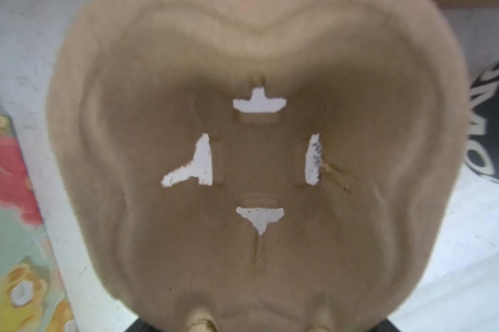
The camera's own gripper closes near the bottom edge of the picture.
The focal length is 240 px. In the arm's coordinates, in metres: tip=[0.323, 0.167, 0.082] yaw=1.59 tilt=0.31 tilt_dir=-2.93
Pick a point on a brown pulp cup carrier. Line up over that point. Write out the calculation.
Brown pulp cup carrier: at (281, 27)
Where the gripper would land: (255, 314)
Error right in the image ≈ 0.007 m
Error up in the image ≈ 0.088 m
Image right, in the arm's axes = (cos(yaw), sin(yaw)) = (cos(1.59), sin(1.59)) = (-0.019, 1.000)
Image up, in the arm's axes = (-sin(yaw), cos(yaw)) = (-1.000, -0.019)
Move = error right · image right + error up · image up = 0.007 · (-0.019, 1.000) + 0.088 · (-1.000, -0.019) = (-0.088, 0.005) m
Goal = tip + move = (0.323, 0.167) + (-0.088, 0.005) = (0.235, 0.172) m
Distance to move = √((-0.088)² + 0.005²) = 0.088 m
Lined up before the move (within 0.02 m)? 0.088 ≥ 0.02, so no
